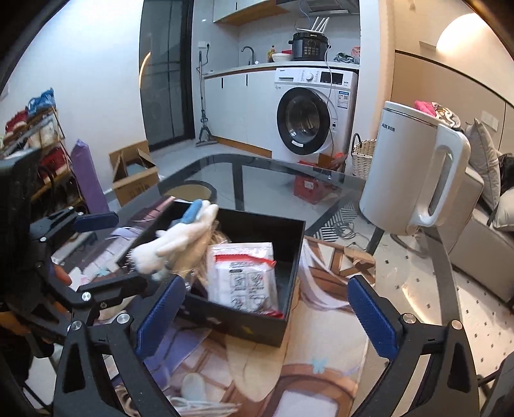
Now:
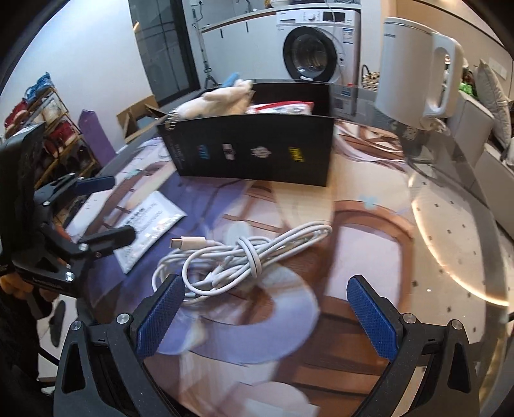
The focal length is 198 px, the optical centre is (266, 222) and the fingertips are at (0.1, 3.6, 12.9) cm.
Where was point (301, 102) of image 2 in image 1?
[264, 249]
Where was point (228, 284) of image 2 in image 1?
out of view
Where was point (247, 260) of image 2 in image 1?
out of view
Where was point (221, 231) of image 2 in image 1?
[179, 379]
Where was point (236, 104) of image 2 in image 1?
[196, 245]
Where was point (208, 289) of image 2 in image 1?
out of view
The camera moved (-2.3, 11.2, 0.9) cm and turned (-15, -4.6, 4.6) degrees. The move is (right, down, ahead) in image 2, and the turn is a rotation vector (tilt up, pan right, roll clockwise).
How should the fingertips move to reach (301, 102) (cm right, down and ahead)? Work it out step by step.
Match in image 1: (264, 249)
Lens distortion: too large to triangulate
Estimated depth ≈ 17.4 cm
Right of the camera ≈ 3.6 cm
Down from the camera ≈ -12.3 cm
From the fingertips = (right, down, depth) − fingertips = (3.6, -12.3, 17.4) − (0.1, 3.6, 12.9) = (3.5, -15.9, 4.5) cm
Between the fingers? no
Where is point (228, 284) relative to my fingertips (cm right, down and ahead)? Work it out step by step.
Match in image 1: out of view, so can't triangulate
Estimated depth ≈ 12.4 cm
Right of the camera ≈ -2.5 cm
Down from the camera ≈ 4.1 cm
From the fingertips = (right, down, depth) − fingertips = (-2.5, 4.1, 12.4) − (0.1, 3.6, 12.9) = (-2.6, 0.5, -0.5) cm
Between the fingers? maybe
